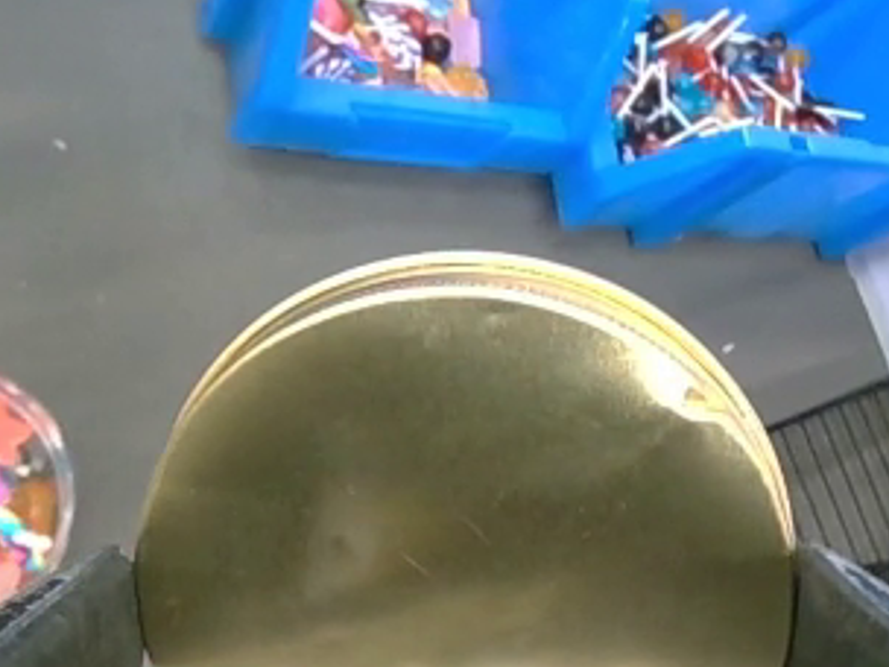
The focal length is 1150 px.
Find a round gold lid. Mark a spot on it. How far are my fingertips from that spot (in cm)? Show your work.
Where the fingertips would meet: at (465, 572), depth ≈ 14.9 cm
Round gold lid: at (466, 554), depth ≈ 13.6 cm
Ahead = object depth − fingertip depth = 13.6 − 14.9 = -1.3 cm
Right of the fingertips ≈ 0.0 cm
Down from the fingertips ≈ -0.4 cm
Total distance = √(ahead² + right² + down²) = √((-1.3)² + 0.0² + (-0.4)²) = 1.4 cm
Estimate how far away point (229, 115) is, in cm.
47.9
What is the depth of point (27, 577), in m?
0.337
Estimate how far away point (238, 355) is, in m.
0.139
